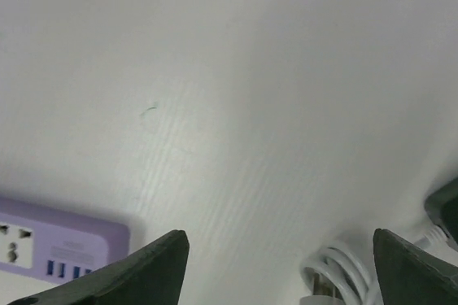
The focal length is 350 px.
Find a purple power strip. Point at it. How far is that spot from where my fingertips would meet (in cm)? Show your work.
Where the fingertips would meet: pixel (278, 236), depth ≈ 15.0 cm
Purple power strip: pixel (50, 244), depth ≈ 26.9 cm
Ahead = object depth − fingertip depth = 26.9 − 15.0 = 11.9 cm
Right of the fingertips ≈ -17.7 cm
Down from the fingertips ≈ 2.0 cm
Total distance = √(ahead² + right² + down²) = √(11.9² + (-17.7)² + 2.0²) = 21.4 cm
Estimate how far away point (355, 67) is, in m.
0.254
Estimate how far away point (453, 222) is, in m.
0.232
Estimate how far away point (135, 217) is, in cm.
29.1
